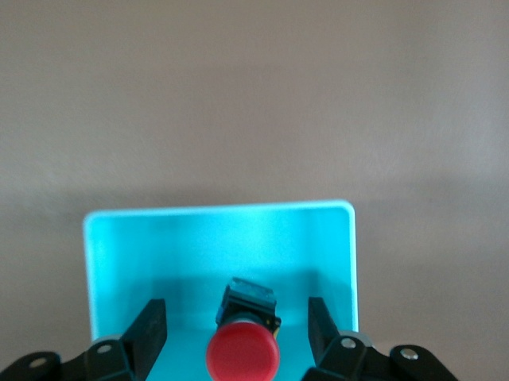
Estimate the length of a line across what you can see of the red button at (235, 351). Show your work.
True size ≈ 3.6 cm
Edges: (207, 351), (278, 351)
Size in the image = 278 − 207 = 71 px
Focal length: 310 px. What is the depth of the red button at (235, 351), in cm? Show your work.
Distance = focal length × true size ÷ size in the image = 310 × 3.6 ÷ 71 = 15.7 cm
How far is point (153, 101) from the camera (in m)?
0.228
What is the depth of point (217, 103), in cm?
22.8
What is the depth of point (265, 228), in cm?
23.2
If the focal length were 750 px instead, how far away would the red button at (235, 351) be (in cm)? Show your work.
Distance = focal length × true size ÷ size in the image = 750 × 3.6 ÷ 71 = 38.0 cm
